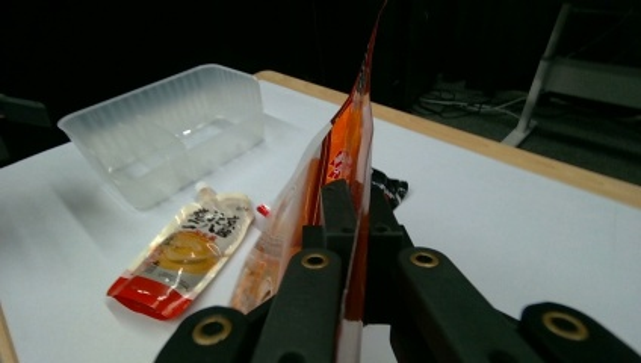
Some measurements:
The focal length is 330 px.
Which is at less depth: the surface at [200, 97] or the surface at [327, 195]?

the surface at [327, 195]

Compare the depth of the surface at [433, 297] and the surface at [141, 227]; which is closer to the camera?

the surface at [433, 297]

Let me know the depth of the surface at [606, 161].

approximately 148.7 centimetres

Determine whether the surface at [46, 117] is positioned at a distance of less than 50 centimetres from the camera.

yes

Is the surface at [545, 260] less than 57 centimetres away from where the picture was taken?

yes

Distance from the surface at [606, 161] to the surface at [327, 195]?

approximately 191.2 centimetres

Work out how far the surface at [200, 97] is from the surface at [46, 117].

approximately 22.0 centimetres

